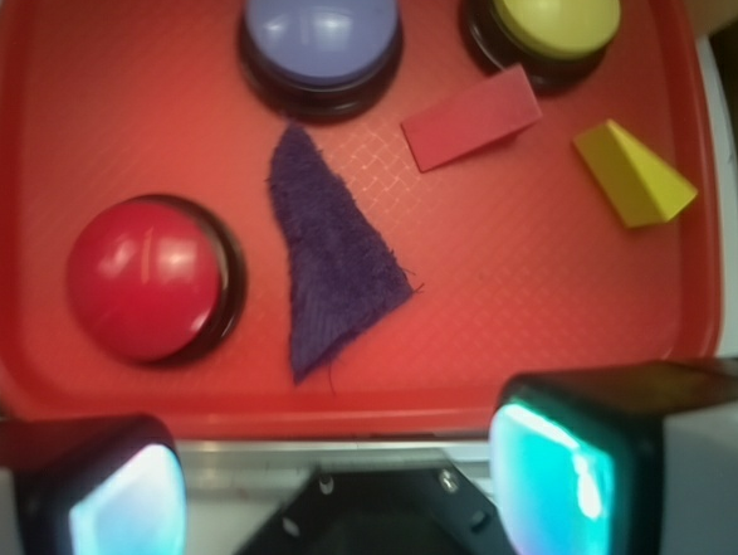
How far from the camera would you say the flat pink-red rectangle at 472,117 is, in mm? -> 218 millimetres
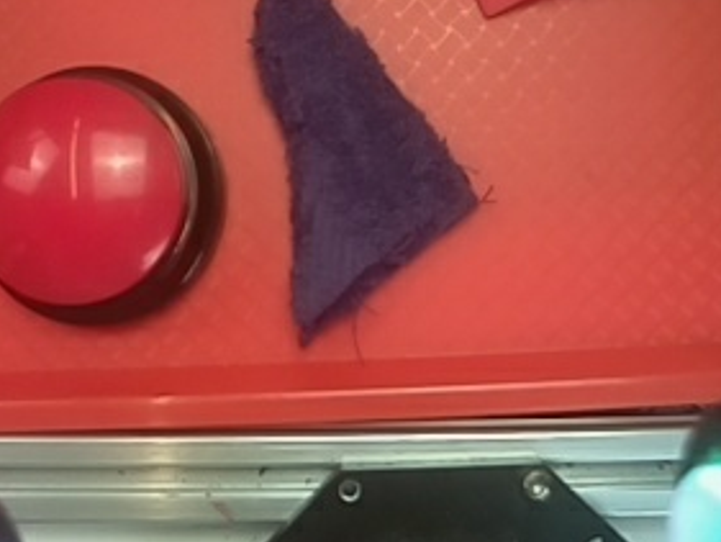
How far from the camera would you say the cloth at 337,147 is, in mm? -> 279 millimetres
